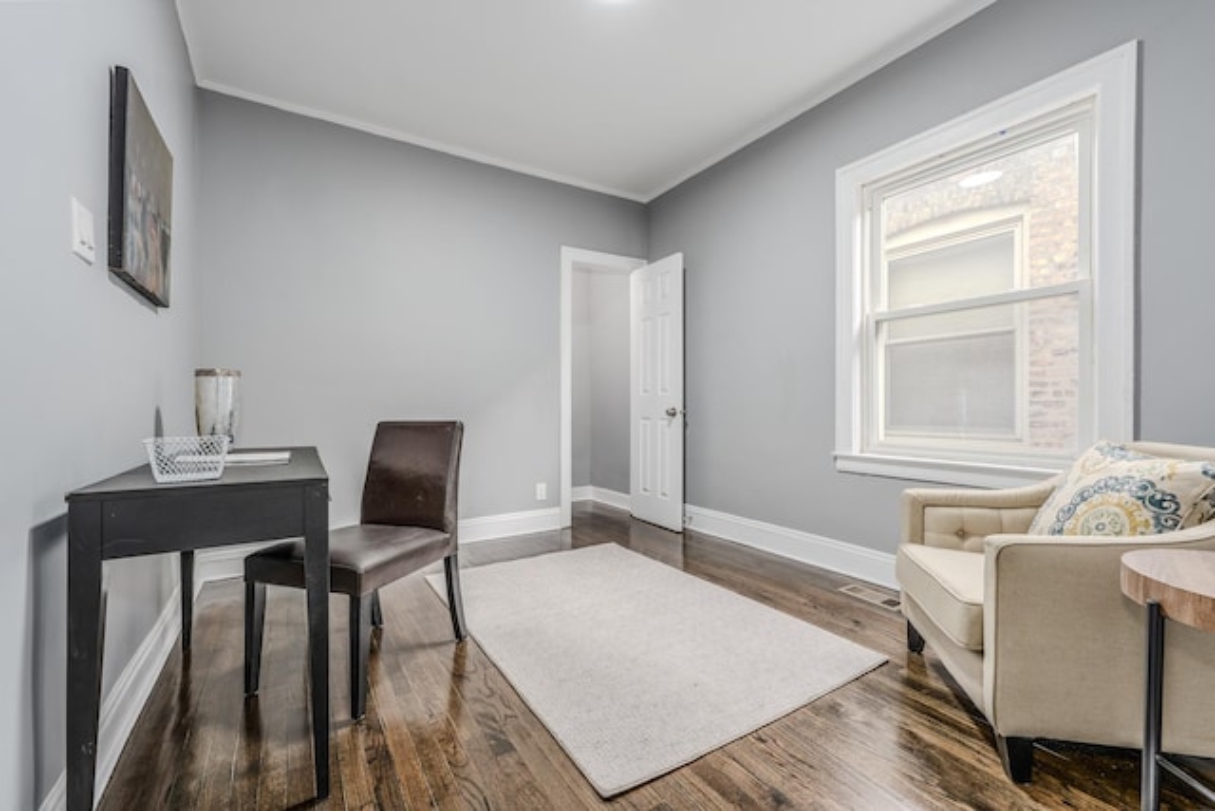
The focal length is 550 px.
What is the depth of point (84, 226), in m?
1.368
